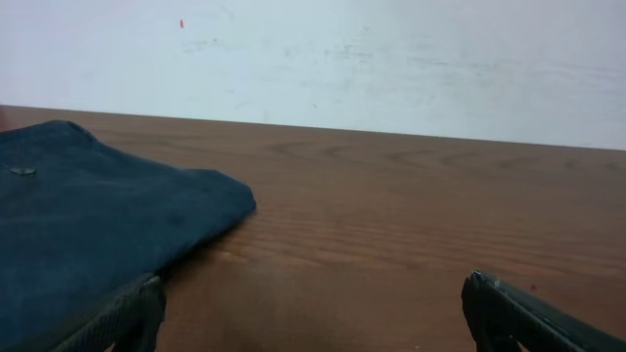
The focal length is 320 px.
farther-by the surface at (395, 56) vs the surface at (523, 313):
47.5 cm
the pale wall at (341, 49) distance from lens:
53.8 cm
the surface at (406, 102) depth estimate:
58.7 cm
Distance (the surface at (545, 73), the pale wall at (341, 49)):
36.9 cm
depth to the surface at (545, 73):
56.3 cm
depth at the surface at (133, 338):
8.3 cm
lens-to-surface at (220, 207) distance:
32.6 cm
